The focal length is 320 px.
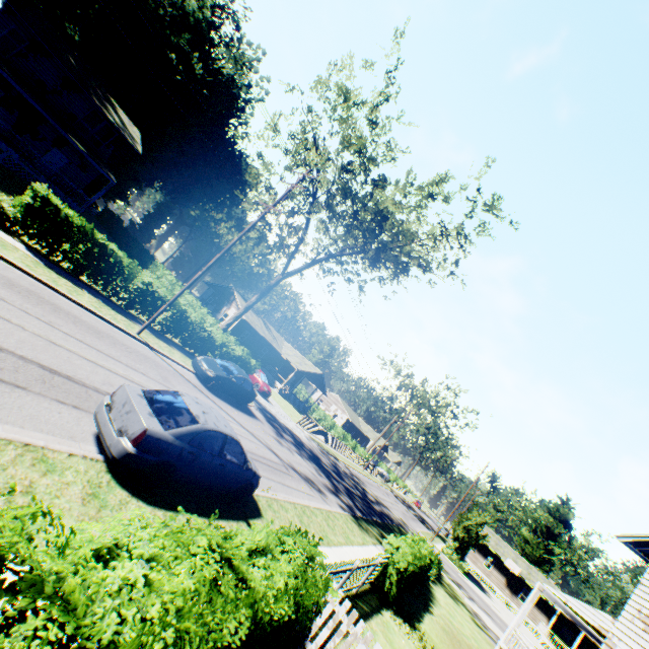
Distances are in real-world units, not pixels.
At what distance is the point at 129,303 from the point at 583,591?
11160 centimetres

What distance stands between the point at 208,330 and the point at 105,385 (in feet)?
41.6

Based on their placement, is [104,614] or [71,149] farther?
[71,149]

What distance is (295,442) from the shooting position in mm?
24172

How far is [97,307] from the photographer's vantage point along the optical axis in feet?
45.3

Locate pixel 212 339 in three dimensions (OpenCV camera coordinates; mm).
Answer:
(-7591, 996, 21984)

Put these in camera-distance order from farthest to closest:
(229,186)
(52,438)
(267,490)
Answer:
(229,186)
(267,490)
(52,438)

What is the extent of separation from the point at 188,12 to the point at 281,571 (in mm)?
61418

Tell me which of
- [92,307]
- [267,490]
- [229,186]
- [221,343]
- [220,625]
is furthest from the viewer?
[229,186]

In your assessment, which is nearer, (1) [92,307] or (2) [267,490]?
(2) [267,490]

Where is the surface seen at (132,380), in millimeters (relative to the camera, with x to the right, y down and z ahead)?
(-6232, 1825, 10523)

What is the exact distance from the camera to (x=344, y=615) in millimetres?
6059

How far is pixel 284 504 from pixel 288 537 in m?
7.19

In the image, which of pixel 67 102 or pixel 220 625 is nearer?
pixel 220 625

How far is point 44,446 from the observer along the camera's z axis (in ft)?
17.4

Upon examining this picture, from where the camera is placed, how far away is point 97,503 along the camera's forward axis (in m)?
5.19

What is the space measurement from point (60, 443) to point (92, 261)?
40.4 ft

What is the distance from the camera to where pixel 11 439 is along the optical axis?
4.93 metres

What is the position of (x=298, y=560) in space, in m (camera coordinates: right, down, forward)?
(-0.38, 3.49, 4.80)

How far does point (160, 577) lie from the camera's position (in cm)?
268

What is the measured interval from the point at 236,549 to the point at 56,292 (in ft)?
40.8

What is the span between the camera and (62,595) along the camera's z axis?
211 centimetres

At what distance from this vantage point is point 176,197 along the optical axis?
190 ft
